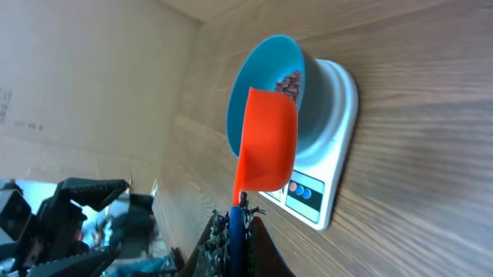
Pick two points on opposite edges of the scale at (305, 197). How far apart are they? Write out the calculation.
Actual span ≈ 20.1 cm
Edges: (291, 214), (350, 75)
Span in the image = sqrt((350 - 291)^2 + (214 - 75)^2) = 151 px
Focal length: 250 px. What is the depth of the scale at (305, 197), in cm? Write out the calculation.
Depth = focal length * actual span / span in the image = 250 * 20.1 / 151 = 33.3 cm
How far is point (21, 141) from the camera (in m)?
0.835
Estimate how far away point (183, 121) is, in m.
0.937
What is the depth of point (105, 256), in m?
0.264
